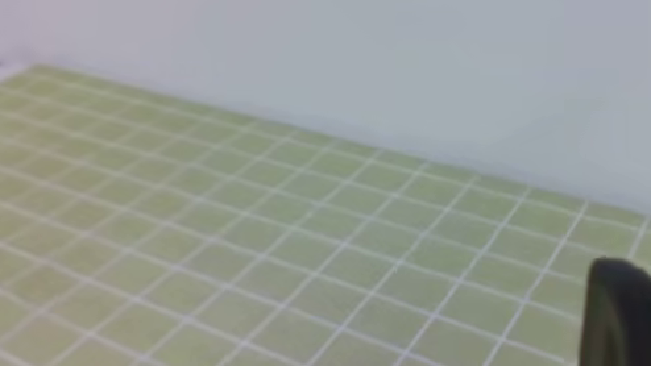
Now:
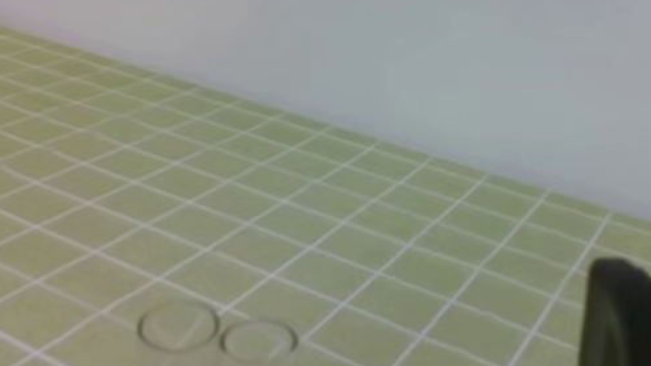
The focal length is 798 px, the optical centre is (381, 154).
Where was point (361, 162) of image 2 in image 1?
[362, 177]
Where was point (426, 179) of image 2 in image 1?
[420, 189]
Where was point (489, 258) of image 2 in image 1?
[473, 268]
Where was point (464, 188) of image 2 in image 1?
[455, 195]
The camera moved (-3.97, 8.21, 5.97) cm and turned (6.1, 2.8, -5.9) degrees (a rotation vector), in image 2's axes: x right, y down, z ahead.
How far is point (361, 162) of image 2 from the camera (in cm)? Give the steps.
Match in image 1: (362, 177)
Lens distortion: small
Without the rotation = (362, 177) rotated by (-6.1, -2.8, 5.9) degrees = (316, 259)
Disparity in y = 259 − 162 = 97 px
Pixels from centre = 259 − 154 = 105 px
Depth = (focal length × move down − pixels from centre × move ahead) ÷ disparity = (798 × 8.21 − 105 × 5.97) ÷ 97 = (6551.58 − 626.85) ÷ 97 = 5924.73 ÷ 97 = 61.1 cm
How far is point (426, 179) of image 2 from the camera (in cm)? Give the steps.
Match in image 1: (420, 189)
Lens distortion: small
Without the rotation = (420, 189) rotated by (-6.1, -2.8, 5.9) degrees = (373, 276)
Disparity in y = 276 − 179 = 97 px
Pixels from centre = 276 − 154 = 122 px
Depth = (focal length × move down − pixels from centre × move ahead) ÷ disparity = (798 × 8.21 − 122 × 5.97) ÷ 97 = (6551.58 − 728.34) ÷ 97 = 5823.24 ÷ 97 = 60.0 cm
